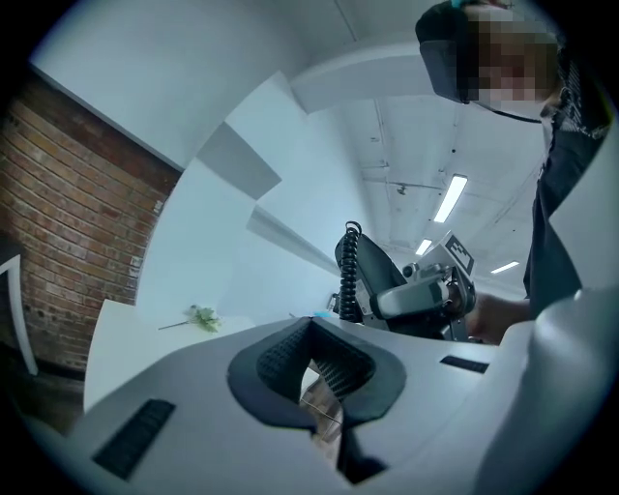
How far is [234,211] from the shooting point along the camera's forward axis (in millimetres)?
675

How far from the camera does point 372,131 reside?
150.0 cm

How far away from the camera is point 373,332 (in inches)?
3.10

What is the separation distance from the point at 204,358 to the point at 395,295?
14.7 cm

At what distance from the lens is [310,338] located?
0.097 m

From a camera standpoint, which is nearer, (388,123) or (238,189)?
(238,189)

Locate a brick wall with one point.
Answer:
(68, 233)

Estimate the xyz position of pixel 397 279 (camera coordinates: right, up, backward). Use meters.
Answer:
(0.102, -0.037, -0.158)

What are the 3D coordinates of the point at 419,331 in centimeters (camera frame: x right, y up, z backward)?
(11.9, -9.1, -12.8)

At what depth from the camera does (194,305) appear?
1.882 ft

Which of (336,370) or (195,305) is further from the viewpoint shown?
(195,305)

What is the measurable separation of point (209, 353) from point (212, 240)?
27.51 inches

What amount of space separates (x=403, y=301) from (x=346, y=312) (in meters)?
0.055

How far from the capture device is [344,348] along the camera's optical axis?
0.070 meters

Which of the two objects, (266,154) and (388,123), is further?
(388,123)

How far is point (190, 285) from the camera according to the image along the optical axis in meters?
0.545

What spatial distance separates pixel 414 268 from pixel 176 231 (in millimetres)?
747

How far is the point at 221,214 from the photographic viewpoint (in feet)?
2.040
